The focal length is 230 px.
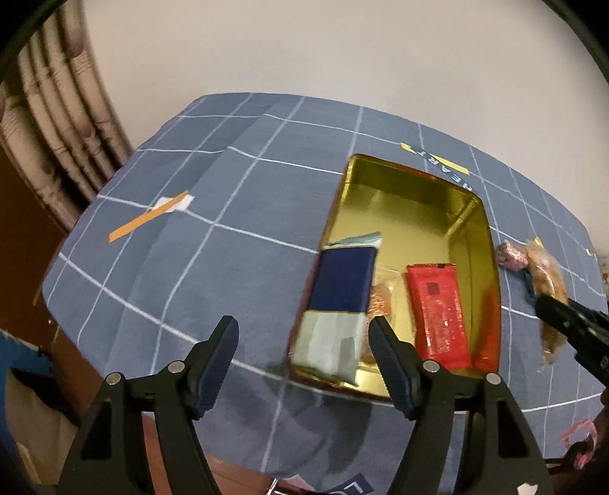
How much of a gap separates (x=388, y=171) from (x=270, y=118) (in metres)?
0.247

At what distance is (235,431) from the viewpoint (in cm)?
14.8

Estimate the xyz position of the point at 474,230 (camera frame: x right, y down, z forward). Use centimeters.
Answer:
(20.7, -3.4, 22.8)

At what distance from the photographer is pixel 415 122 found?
1.281 feet

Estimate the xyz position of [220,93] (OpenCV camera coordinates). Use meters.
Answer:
(-0.205, -0.407, 0.449)

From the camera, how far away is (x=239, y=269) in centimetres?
22.2

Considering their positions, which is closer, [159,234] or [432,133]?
[159,234]

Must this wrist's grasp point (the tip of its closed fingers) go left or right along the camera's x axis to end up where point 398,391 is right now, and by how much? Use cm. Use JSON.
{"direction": "right", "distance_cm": 3.5}

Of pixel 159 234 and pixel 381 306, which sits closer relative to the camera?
pixel 381 306

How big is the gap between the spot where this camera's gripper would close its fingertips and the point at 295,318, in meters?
0.073

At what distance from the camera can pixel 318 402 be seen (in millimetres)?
164

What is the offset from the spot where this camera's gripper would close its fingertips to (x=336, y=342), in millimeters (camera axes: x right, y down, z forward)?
(23, 24, 28)

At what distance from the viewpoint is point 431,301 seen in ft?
0.636

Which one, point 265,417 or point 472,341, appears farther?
point 472,341

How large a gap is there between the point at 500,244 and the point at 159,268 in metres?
0.405

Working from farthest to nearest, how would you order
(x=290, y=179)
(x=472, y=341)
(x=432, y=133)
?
(x=432, y=133) > (x=290, y=179) > (x=472, y=341)

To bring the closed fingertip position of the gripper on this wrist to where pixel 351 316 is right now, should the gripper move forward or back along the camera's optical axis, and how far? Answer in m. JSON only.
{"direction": "forward", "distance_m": 0.033}

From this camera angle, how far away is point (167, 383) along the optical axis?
0.201 feet

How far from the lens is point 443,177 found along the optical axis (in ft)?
1.002

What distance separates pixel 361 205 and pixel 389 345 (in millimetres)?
206

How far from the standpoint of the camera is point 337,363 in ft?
0.490

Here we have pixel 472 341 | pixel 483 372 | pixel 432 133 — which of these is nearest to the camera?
pixel 483 372

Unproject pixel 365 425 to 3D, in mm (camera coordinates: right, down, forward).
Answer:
(51, 138, 153)

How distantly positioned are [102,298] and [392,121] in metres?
0.553

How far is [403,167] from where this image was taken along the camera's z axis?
237mm

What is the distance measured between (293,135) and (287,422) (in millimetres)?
377

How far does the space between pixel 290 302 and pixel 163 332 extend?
0.124m
